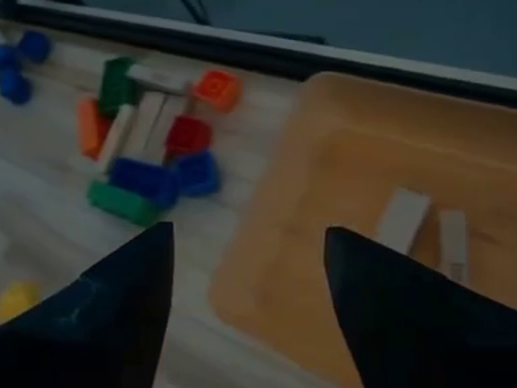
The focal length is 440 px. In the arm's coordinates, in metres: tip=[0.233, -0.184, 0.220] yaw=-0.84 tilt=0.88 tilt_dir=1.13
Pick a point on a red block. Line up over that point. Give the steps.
Red block: at (189, 135)
Where the gripper would land: (371, 319)
Offset right in the image ≈ -0.130 m
Offset up in the image ≈ 0.161 m
Image right, in the arm's axes = (cos(yaw), sin(yaw)) = (cos(-0.84), sin(-0.84)) = (0.667, -0.745)
Image up, in the arm's axes = (-sin(yaw), cos(yaw)) = (0.745, 0.667)
Move = offset right × image right + offset up × image up = -0.130 × (0.667, -0.745) + 0.161 × (0.745, 0.667) = (0.033, 0.204) m
Goal = tip + move = (0.233, -0.184) + (0.033, 0.204) = (0.266, 0.020) m
Distance to move = √(0.033² + 0.204²) = 0.207 m
Lined up to begin with (within 0.02 m)? 0.207 ≥ 0.02, so no
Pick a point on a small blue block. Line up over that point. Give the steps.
Small blue block: at (196, 167)
Where the gripper would land: (371, 319)
Offset right in the image ≈ -0.123 m
Offset up in the image ≈ 0.128 m
Image right, in the arm's axes = (cos(yaw), sin(yaw)) = (cos(-0.84), sin(-0.84)) = (0.667, -0.745)
Image up, in the arm's axes = (-sin(yaw), cos(yaw)) = (0.745, 0.667)
Move = offset right × image right + offset up × image up = -0.123 × (0.667, -0.745) + 0.128 × (0.745, 0.667) = (0.013, 0.177) m
Goal = tip + move = (0.233, -0.184) + (0.013, 0.177) = (0.246, -0.007) m
Distance to move = √(0.013² + 0.177²) = 0.177 m
Lined up to begin with (within 0.02 m)? 0.177 ≥ 0.02, so no
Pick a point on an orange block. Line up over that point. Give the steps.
Orange block: at (216, 90)
Where the gripper would land: (371, 319)
Offset right in the image ≈ -0.104 m
Offset up in the image ≈ 0.202 m
Image right, in the arm's axes = (cos(yaw), sin(yaw)) = (cos(-0.84), sin(-0.84)) = (0.667, -0.745)
Image up, in the arm's axes = (-sin(yaw), cos(yaw)) = (0.745, 0.667)
Move = offset right × image right + offset up × image up = -0.104 × (0.667, -0.745) + 0.202 × (0.745, 0.667) = (0.081, 0.212) m
Goal = tip + move = (0.233, -0.184) + (0.081, 0.212) = (0.314, 0.028) m
Distance to move = √(0.081² + 0.212²) = 0.227 m
Lined up to begin with (within 0.02 m)? 0.227 ≥ 0.02, so no
